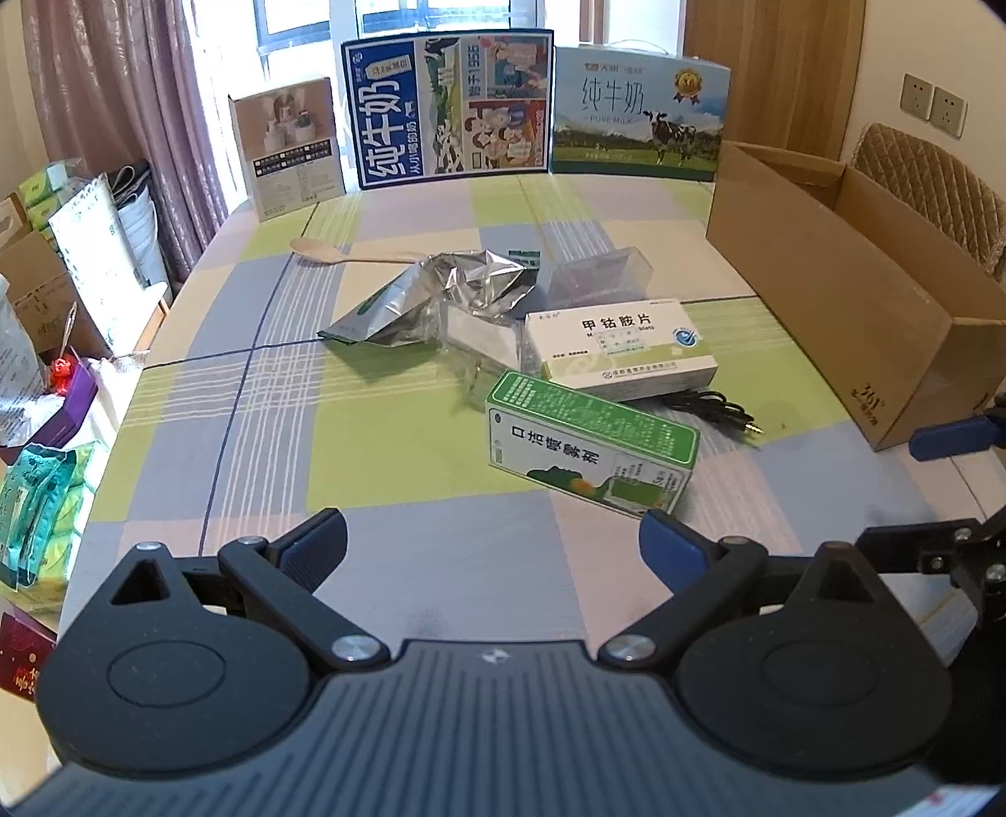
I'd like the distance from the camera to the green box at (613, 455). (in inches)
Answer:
9.0 inches
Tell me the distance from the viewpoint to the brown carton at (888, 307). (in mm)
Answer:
230 millimetres
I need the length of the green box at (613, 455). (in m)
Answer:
0.109 metres
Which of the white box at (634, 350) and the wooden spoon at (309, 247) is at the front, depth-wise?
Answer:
the white box
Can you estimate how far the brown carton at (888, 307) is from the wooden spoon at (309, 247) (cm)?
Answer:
54.5 centimetres
